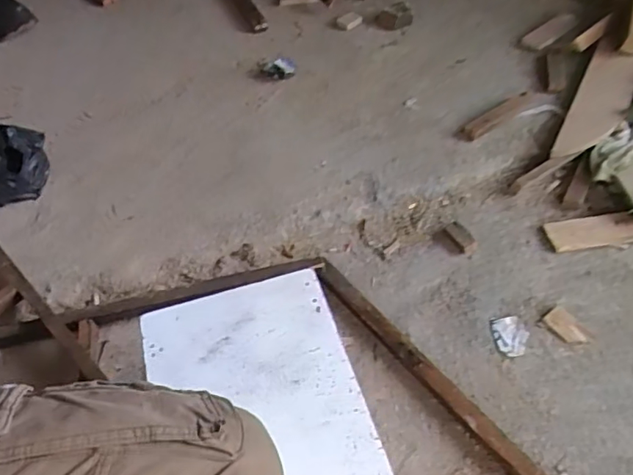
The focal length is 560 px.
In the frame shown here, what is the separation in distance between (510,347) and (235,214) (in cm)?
54.1

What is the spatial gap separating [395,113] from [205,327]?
753mm

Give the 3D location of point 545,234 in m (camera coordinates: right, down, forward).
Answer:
(0.416, -0.005, 1.033)

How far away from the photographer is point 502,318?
3.063 ft

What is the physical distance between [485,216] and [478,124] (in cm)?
21.1

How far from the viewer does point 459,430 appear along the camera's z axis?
81.9 centimetres

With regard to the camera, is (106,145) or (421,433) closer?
(421,433)

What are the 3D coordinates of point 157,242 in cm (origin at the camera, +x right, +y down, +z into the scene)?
(-30.1, 1.0, 104.5)

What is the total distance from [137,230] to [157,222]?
40 millimetres

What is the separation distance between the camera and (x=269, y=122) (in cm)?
126.7

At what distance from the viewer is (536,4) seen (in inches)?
58.44

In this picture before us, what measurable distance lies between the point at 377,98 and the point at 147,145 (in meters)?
0.525

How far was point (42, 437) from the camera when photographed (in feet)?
1.245

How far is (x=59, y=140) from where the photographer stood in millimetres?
1225

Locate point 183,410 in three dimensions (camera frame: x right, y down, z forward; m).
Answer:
(-0.103, 0.134, 0.428)

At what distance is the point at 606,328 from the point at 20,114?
129.4 centimetres

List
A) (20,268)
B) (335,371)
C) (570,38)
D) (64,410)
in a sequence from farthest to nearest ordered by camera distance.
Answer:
(570,38), (20,268), (335,371), (64,410)

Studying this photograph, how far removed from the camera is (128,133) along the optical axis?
1.243 m

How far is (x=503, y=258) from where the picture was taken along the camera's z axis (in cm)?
101.5

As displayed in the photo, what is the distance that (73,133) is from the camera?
1.247 metres

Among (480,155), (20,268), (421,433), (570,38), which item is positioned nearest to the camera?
(421,433)

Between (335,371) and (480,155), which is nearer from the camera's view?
(335,371)

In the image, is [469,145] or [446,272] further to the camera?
[469,145]
